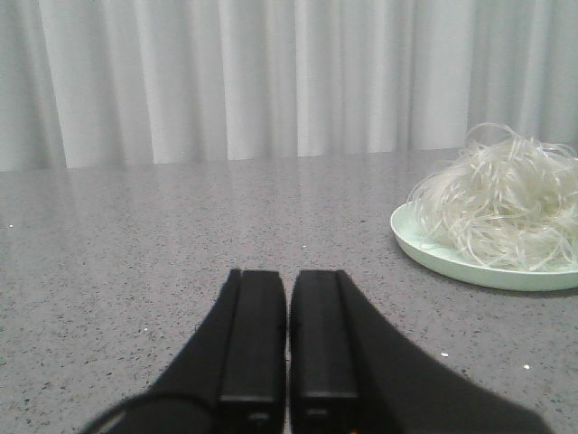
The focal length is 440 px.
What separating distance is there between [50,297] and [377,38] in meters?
0.62

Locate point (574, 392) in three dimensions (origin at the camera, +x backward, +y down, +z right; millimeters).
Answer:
(-230, 101, 147)

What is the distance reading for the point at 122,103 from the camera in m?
0.79

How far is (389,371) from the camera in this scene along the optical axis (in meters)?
0.07

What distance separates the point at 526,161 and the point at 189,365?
1.146 feet

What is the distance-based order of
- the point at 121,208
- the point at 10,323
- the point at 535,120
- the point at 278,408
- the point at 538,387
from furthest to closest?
1. the point at 535,120
2. the point at 121,208
3. the point at 10,323
4. the point at 538,387
5. the point at 278,408

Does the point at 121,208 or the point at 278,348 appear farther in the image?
the point at 121,208

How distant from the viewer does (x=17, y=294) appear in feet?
1.19

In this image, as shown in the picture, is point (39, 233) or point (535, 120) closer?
point (39, 233)

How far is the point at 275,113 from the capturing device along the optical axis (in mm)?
797

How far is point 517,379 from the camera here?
242 millimetres

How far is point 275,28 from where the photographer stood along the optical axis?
748 millimetres

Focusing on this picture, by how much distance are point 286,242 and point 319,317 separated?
1.109ft

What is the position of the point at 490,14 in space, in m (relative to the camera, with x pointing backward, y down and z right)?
(-0.758, -0.310, 0.341)

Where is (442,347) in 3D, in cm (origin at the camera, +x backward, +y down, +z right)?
(-27.0, 9.1, 9.3)

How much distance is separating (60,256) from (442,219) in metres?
0.35

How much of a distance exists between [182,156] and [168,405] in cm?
76.8

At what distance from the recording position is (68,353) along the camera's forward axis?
0.28 metres

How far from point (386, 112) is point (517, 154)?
44.4 centimetres

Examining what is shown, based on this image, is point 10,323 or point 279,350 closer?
point 279,350

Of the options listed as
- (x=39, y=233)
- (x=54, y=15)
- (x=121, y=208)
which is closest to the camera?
(x=39, y=233)

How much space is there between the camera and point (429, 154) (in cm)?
76.5

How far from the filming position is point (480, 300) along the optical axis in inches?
12.48
